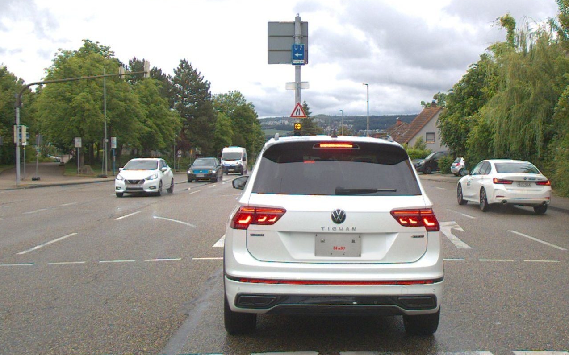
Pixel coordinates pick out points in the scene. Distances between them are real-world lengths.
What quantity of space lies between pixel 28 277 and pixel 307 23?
90.3ft

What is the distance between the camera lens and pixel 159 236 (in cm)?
1389

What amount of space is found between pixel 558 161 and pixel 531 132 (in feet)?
12.5

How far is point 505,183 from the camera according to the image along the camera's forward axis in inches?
751

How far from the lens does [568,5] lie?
23273 millimetres

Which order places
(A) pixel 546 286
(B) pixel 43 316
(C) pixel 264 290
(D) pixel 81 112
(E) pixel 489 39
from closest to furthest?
(C) pixel 264 290 < (B) pixel 43 316 < (A) pixel 546 286 < (E) pixel 489 39 < (D) pixel 81 112

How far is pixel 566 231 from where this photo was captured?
1487cm

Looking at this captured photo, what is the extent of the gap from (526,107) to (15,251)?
25.5m

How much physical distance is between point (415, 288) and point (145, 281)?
14.8 ft

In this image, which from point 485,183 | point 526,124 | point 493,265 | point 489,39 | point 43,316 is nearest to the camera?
point 43,316

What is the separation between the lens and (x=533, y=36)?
109ft

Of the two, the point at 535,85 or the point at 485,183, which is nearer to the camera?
the point at 485,183

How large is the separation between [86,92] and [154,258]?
5003cm

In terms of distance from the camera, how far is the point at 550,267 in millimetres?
9783

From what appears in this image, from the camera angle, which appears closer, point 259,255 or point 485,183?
point 259,255

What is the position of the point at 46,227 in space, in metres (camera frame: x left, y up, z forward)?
(5.25, -1.05, 16.35)

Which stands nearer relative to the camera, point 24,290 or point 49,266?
point 24,290

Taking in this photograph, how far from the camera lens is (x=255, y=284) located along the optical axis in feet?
17.8

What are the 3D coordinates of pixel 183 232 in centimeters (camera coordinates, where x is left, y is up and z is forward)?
(199, -104, 1447)

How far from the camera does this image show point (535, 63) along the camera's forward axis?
32080 mm

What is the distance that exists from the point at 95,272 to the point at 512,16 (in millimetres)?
34888

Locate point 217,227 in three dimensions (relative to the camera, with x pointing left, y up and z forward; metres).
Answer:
(1.41, -1.00, 15.39)

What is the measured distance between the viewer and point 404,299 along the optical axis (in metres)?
5.31
